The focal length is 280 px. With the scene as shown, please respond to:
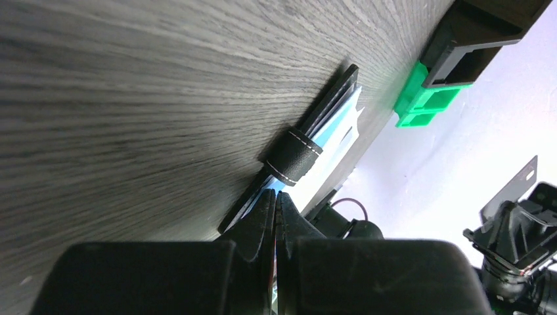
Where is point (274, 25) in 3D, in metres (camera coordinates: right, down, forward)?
(-0.001, -0.033, 0.069)

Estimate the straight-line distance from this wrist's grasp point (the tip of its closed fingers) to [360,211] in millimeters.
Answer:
758

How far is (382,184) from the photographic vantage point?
31.97 inches

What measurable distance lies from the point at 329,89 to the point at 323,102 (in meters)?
0.015

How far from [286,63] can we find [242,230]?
53 millimetres

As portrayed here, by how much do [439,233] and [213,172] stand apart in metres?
0.836

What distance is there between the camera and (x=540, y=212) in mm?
364

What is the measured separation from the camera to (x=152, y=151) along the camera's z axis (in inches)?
2.43

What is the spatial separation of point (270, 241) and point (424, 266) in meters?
0.057

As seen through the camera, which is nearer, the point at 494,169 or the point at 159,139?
the point at 159,139

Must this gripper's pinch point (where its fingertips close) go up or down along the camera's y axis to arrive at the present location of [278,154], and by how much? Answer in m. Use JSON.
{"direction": "up", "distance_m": 0.020}

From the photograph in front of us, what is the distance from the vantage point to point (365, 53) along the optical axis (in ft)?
0.499

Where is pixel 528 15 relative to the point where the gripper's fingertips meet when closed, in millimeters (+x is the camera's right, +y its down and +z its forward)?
(260, -166, 140)

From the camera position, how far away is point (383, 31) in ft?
0.501

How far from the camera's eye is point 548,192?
0.393m

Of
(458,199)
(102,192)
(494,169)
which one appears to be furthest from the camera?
(458,199)

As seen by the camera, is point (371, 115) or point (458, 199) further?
point (458, 199)

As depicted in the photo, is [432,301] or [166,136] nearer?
[432,301]

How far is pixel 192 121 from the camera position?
67 mm

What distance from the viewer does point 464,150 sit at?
2.321 feet

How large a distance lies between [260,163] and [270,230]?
0.141ft

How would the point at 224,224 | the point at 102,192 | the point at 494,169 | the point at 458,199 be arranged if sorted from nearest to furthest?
the point at 102,192 → the point at 224,224 → the point at 494,169 → the point at 458,199

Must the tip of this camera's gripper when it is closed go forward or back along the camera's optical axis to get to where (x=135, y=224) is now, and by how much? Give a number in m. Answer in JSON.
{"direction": "back", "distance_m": 0.075}

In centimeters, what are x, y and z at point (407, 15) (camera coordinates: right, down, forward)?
(8.0, -8.9, 17.4)

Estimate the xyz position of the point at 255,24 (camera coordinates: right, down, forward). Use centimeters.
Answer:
(-0.5, -3.0, 6.3)

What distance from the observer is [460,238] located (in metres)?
0.745

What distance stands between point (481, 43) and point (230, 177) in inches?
12.55
